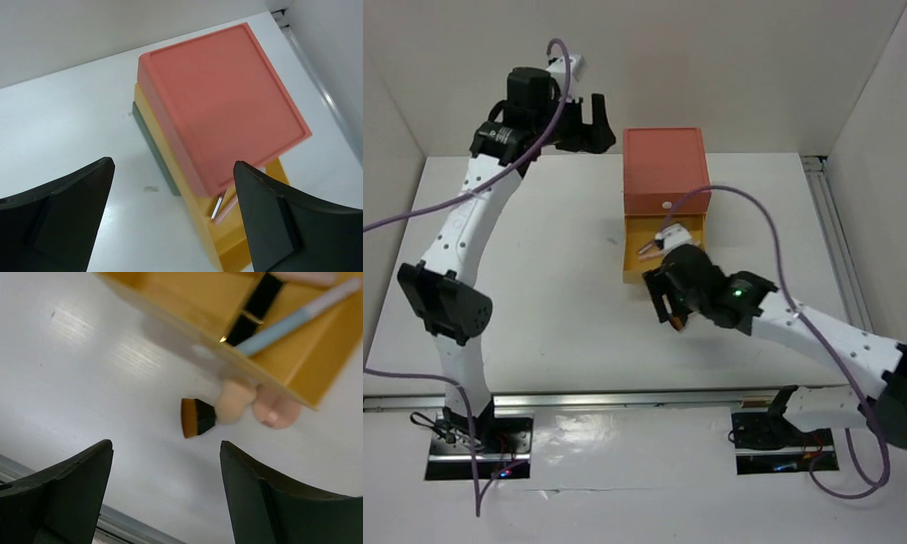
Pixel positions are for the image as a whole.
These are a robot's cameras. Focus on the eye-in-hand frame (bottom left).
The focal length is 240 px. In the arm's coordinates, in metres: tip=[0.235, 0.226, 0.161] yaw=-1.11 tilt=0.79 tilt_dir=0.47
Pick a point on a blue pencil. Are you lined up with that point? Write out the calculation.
Blue pencil: at (291, 319)
Spot straight below the gripper: (172, 422)
Offset right in the picture: about 0.099 m
Offset up in the picture: about 0.094 m
Picture right, in the arm's axes = (cos(yaw), sin(yaw)) = (cos(-1.11), sin(-1.11)) = (0.445, -0.896)
Picture up, in the arm's axes = (-sin(yaw), cos(yaw)) = (0.896, 0.445)
Move = offset right * picture right + offset up * picture up = 0.099 * (0.445, -0.896) + 0.094 * (0.896, 0.445) = (0.128, -0.047) m
Target = tip + move = (0.235, 0.226) + (0.128, -0.047) = (0.363, 0.179) m
Length of the move = sqrt(0.128^2 + (-0.047)^2) = 0.136 m
Lined up (within 0.02 m)? 0.136 >= 0.02, so no
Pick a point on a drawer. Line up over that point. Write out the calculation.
Drawer: at (175, 299)
Spot straight below the gripper: (172, 422)
Offset right in the picture: about 0.005 m
Offset up in the picture: about 0.118 m
Picture right, in the arm's axes = (cos(yaw), sin(yaw)) = (cos(-1.11), sin(-1.11)) = (0.445, -0.896)
Picture up, in the arm's axes = (-sin(yaw), cos(yaw)) = (0.896, 0.445)
Move = offset right * picture right + offset up * picture up = 0.005 * (0.445, -0.896) + 0.118 * (0.896, 0.445) = (0.108, 0.048) m
Target = tip + move = (0.235, 0.226) + (0.108, 0.048) = (0.343, 0.274) m
Length of the move = sqrt(0.108^2 + 0.048^2) = 0.118 m
Lined up before moving (within 0.02 m)? 0.118 >= 0.02, so no
